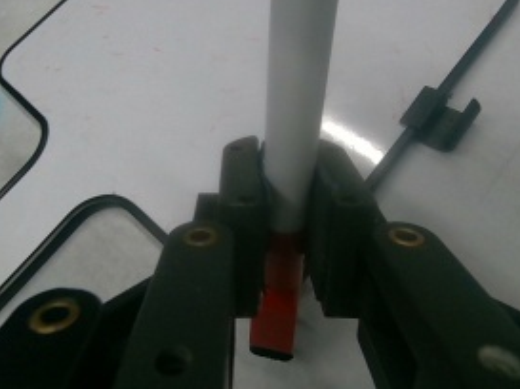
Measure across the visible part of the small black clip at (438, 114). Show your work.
Real size: about 1.8 cm
Edge pixels: (415, 98), (463, 132)
Apparent size = sqrt((463 - 415)^2 + (132 - 98)^2) = 59 px
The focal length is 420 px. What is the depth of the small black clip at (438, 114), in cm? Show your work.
Distance from the camera = focal length * real size / apparent size = 420 * 1.8 / 59 = 12.8 cm
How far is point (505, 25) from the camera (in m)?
0.146
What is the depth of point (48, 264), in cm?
15.2
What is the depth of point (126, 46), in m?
0.197
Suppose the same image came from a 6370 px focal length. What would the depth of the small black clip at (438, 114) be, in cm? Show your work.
Distance from the camera = focal length * real size / apparent size = 6370 * 1.8 / 59 = 194.3 cm
